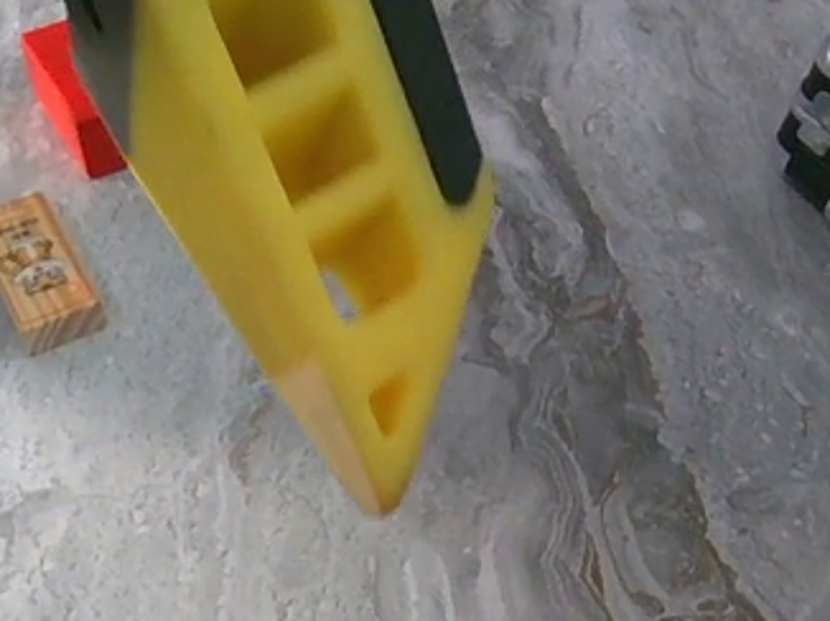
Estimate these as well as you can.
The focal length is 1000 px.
Please check if the small wooden block near x=36, y=265's width goes beyond 6.8 centimeters. Write 1 for yes and 0 for no. Answer: 0
What's the camera depth reading for the small wooden block near x=36, y=265? In centimetres, please. Answer: In this image, the depth of the small wooden block near x=36, y=265 is roughly 34.8 centimeters.
Range to the red block near x=47, y=49? In centimetres, please. Answer: The z-distance from the camera to the red block near x=47, y=49 is 38.5 centimeters.
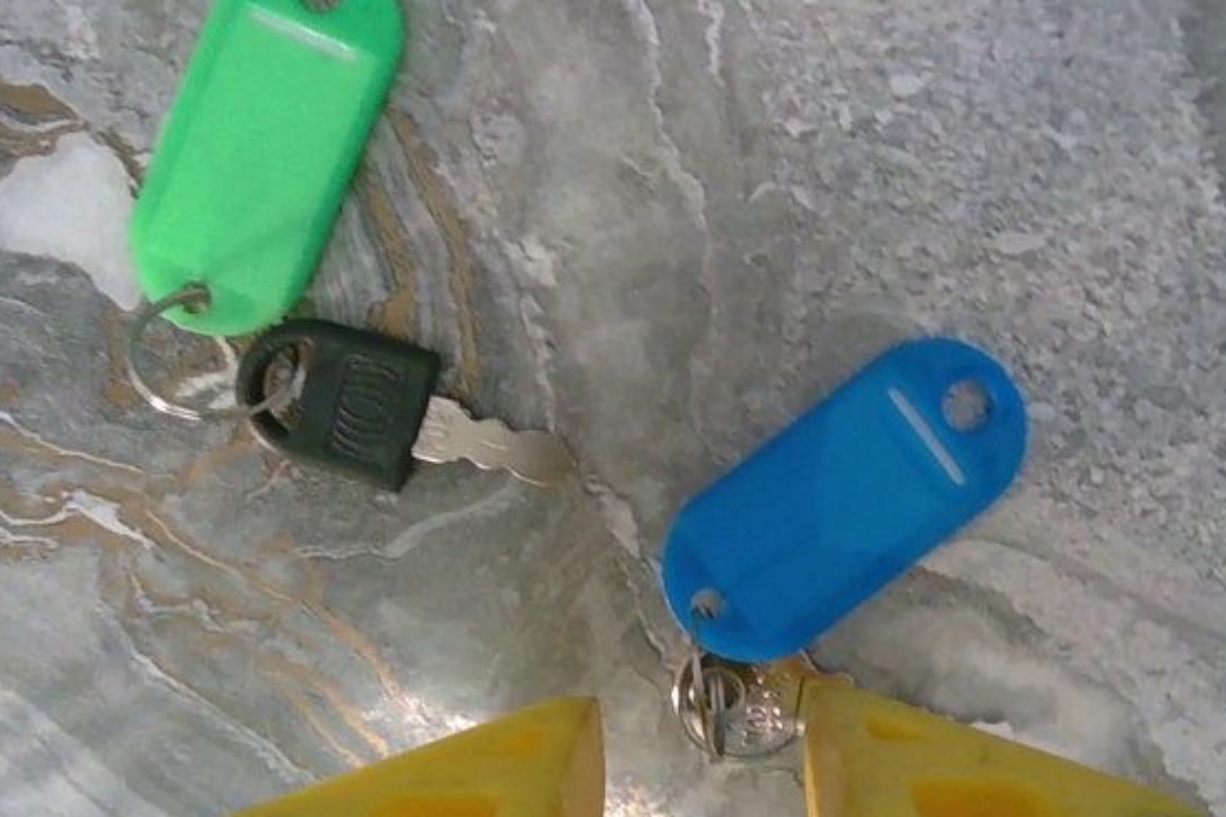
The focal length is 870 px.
Please check if the blue key near x=858, y=489's width goes beyond 1 centimeter. Write 1 for yes and 0 for no. Answer: 1
What's the camera depth reading for the green key near x=288, y=76? In centimetres, please. Answer: In this image, the depth of the green key near x=288, y=76 is roughly 9.9 centimeters.
Range to the blue key near x=858, y=489? In centimetres, please. Answer: The z-distance from the camera to the blue key near x=858, y=489 is 10.1 centimeters.
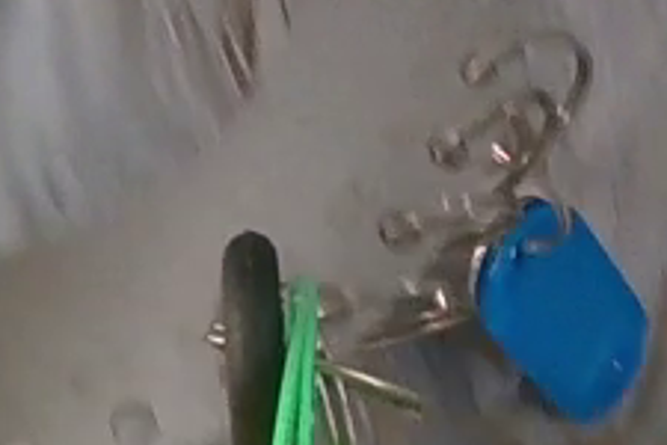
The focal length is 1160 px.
What's the camera depth reading for the blue key near x=558, y=307? In centimetres, please. Answer: In this image, the depth of the blue key near x=558, y=307 is roughly 18.0 centimeters.
